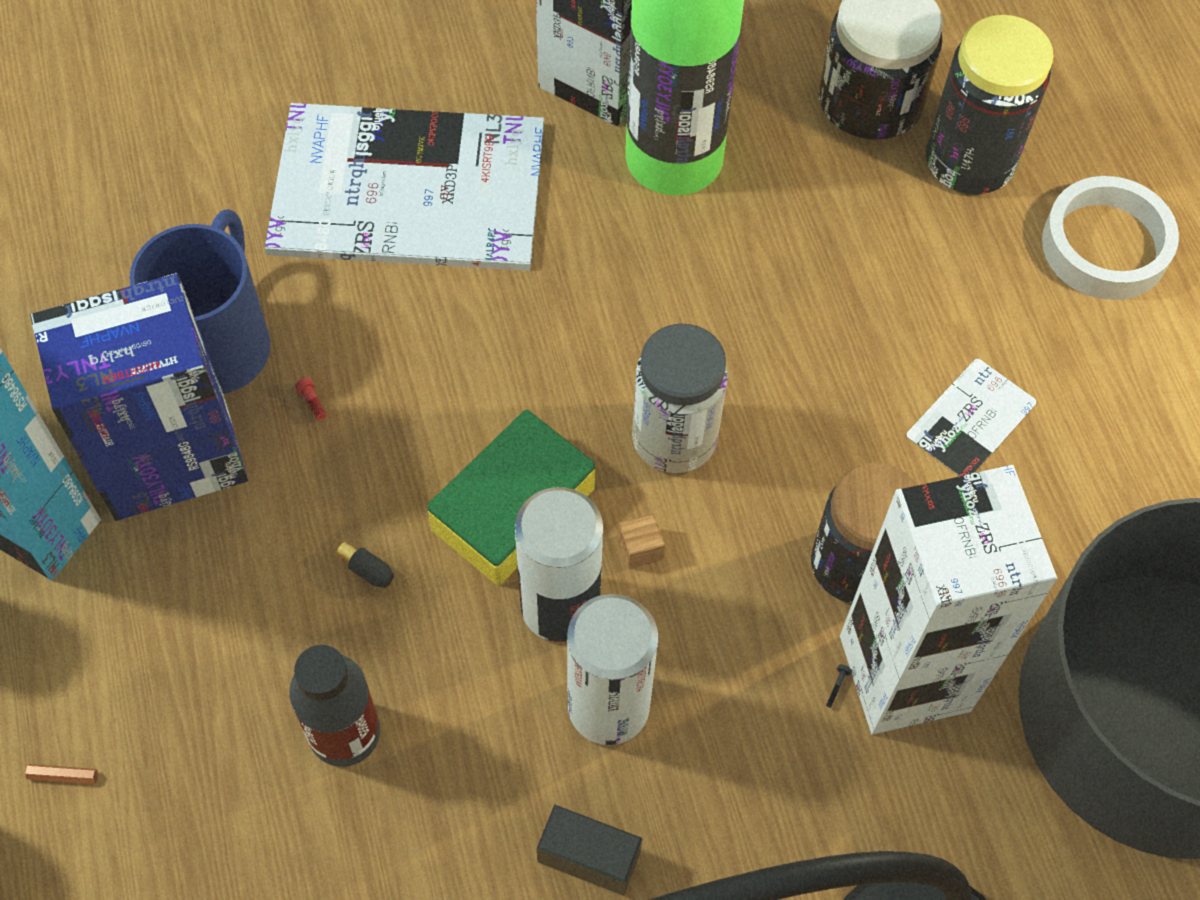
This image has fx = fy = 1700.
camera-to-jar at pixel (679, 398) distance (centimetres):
109.4
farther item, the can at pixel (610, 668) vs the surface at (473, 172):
surface at (473, 172)
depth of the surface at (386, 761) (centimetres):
109.3
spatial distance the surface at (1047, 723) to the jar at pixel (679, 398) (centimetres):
30.6
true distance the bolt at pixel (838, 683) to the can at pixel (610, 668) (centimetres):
20.1
